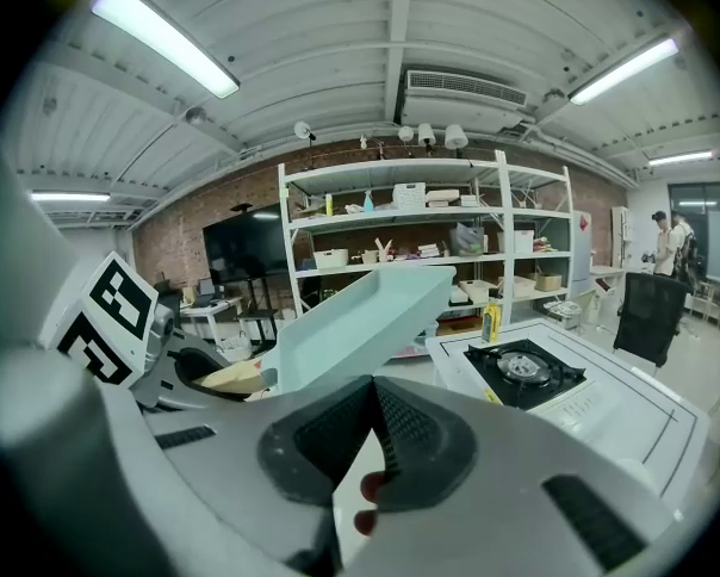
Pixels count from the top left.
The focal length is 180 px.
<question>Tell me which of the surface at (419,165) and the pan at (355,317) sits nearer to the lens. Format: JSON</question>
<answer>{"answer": "pan at (355,317)"}</answer>
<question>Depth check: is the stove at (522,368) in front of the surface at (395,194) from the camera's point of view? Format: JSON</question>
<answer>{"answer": true}</answer>
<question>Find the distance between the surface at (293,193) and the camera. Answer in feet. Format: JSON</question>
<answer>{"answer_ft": 6.8}</answer>
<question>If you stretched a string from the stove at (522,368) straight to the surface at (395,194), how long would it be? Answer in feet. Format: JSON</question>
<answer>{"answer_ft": 5.3}</answer>
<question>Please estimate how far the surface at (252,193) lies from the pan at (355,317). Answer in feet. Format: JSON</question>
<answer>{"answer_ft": 9.1}</answer>
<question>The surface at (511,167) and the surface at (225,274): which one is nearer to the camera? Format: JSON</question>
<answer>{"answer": "surface at (511,167)"}</answer>
